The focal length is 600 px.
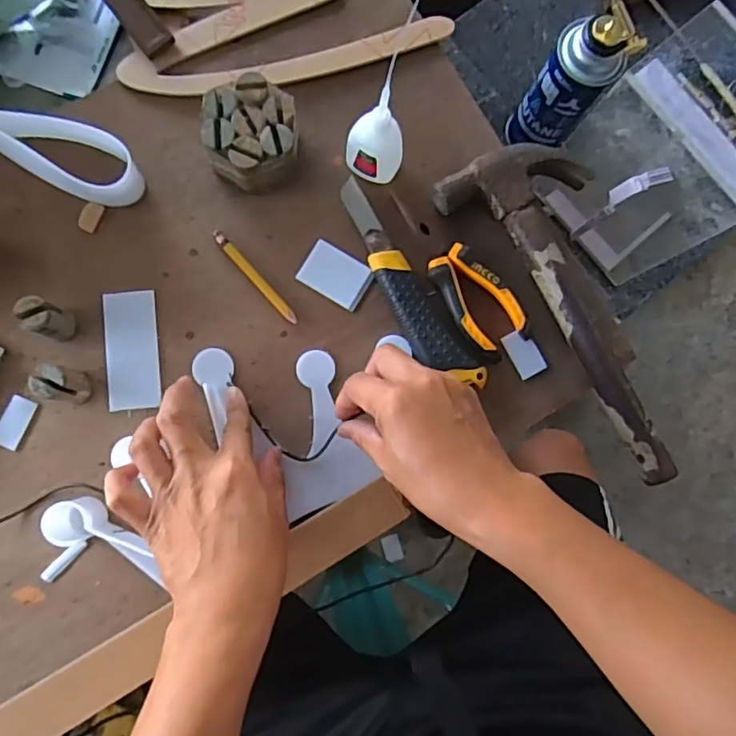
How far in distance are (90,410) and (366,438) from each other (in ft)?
0.71

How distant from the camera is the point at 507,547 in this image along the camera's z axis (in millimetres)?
352

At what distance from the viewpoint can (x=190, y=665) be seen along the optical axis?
33.6 cm

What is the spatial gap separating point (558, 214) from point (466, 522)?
46.0cm

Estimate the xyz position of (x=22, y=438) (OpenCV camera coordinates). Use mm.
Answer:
(-263, 54, 454)

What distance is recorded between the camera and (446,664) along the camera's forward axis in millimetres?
466

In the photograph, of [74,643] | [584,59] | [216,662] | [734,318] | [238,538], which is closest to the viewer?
[216,662]

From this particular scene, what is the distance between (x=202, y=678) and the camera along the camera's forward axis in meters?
0.33

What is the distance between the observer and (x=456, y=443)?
369mm

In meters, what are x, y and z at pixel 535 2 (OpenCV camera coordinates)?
(0.206, -0.449, 0.735)

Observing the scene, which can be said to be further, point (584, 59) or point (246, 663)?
point (584, 59)

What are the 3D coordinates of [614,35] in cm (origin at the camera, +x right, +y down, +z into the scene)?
(21.8, -29.4, 52.8)

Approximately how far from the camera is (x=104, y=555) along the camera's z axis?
44.7 centimetres

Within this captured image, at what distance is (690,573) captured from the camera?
3.982 ft

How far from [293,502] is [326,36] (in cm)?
39.0

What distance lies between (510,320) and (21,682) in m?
0.45

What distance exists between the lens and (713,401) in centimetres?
128.7

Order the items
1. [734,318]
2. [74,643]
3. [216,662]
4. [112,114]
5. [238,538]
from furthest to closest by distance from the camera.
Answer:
1. [734,318]
2. [112,114]
3. [74,643]
4. [238,538]
5. [216,662]

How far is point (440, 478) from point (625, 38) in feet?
1.41

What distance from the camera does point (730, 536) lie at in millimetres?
1268

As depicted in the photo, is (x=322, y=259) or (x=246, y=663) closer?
(x=246, y=663)

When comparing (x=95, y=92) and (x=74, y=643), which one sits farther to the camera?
(x=95, y=92)

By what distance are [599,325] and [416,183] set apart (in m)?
0.19
